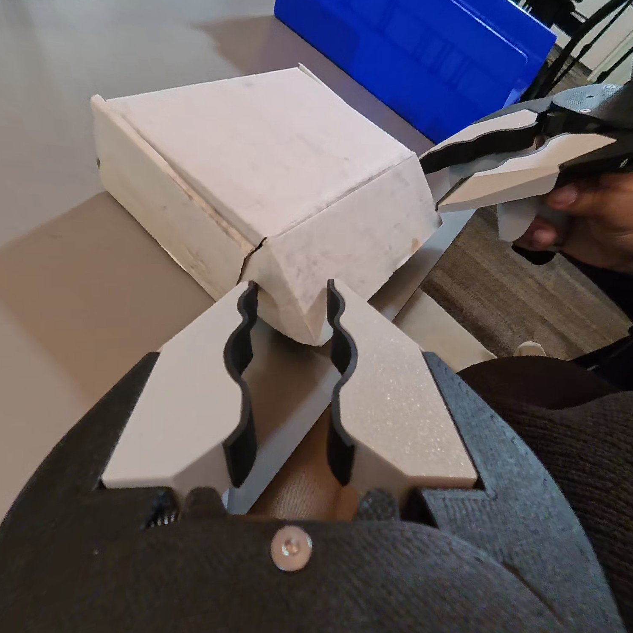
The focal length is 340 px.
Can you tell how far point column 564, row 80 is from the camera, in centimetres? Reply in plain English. Point column 564, row 80 lies at roughly 392.4cm from the camera.
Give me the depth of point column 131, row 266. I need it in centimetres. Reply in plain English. Point column 131, row 266 sits 17.5cm from the camera.
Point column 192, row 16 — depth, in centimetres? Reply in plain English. Relative to the camera, point column 192, row 16 sits at a depth of 32.9cm.
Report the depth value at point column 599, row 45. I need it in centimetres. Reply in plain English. Point column 599, row 45 lies at roughly 425.8cm from the camera.
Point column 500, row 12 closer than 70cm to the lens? yes
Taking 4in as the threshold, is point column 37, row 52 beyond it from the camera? yes
